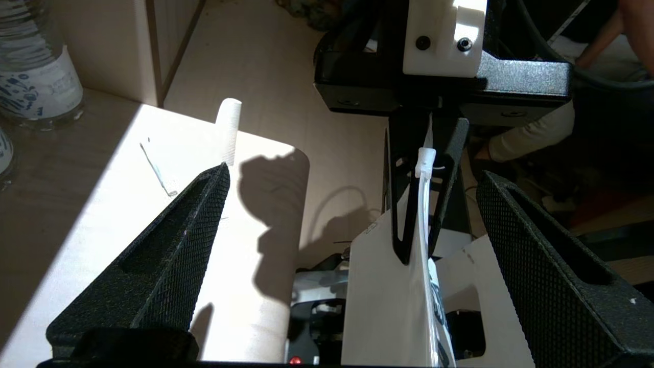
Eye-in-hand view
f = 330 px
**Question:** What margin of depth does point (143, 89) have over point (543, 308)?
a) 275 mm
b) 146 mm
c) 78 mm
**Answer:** a

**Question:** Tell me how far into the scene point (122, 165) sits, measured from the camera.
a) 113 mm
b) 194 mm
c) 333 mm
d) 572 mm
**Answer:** c

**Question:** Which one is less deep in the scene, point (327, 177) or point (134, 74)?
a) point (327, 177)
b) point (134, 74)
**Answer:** b

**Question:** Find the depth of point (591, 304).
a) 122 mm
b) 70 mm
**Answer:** b

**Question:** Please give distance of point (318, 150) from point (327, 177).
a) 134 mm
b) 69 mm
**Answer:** a

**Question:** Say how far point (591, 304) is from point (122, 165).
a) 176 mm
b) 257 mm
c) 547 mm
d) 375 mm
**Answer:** d

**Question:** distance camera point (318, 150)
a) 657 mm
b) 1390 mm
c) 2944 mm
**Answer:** b

